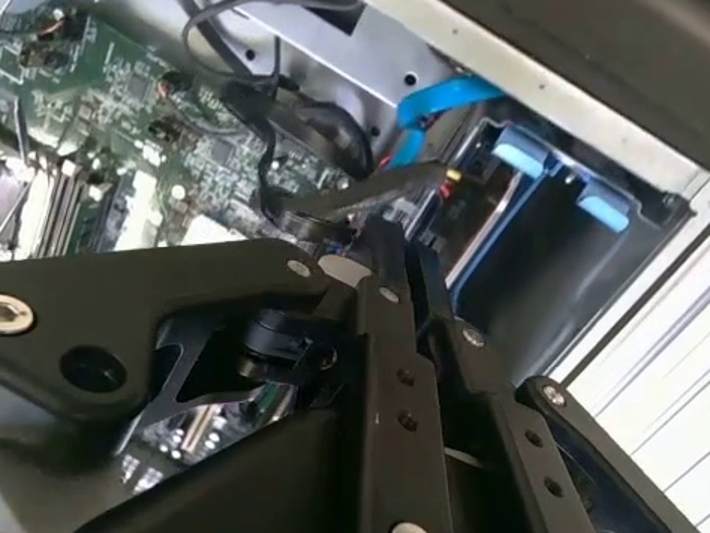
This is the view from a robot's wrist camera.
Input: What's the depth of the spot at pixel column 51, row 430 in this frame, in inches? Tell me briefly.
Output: Depth: 2.6 inches.
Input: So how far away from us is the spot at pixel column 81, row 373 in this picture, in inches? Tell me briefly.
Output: Roughly 2.9 inches from the viewpoint.
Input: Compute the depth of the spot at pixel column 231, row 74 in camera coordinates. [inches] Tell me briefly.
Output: About 13.4 inches.
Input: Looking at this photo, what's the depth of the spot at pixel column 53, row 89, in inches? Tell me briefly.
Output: That's 14.2 inches.
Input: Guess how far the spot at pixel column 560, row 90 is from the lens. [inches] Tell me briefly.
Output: About 6.4 inches from the camera.
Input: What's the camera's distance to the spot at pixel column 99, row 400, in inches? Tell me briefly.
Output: It's about 2.7 inches away.
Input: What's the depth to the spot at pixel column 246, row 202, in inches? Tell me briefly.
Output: Somewhere near 14.2 inches.
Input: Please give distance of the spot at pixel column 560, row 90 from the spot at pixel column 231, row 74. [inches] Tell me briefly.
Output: My estimate is 9.0 inches.
